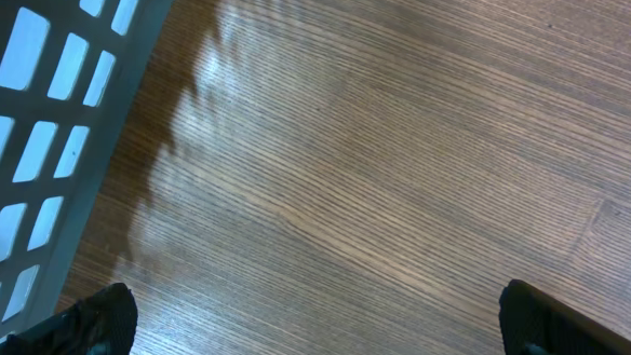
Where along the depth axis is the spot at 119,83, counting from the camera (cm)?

About 18.6 centimeters

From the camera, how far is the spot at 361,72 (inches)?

About 8.2 inches

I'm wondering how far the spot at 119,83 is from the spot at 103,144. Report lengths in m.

About 0.036 meters

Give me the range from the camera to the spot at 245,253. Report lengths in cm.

About 21.5 centimeters

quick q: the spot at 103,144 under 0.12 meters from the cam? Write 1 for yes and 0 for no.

0

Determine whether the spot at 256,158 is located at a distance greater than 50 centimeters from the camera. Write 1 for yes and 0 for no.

0

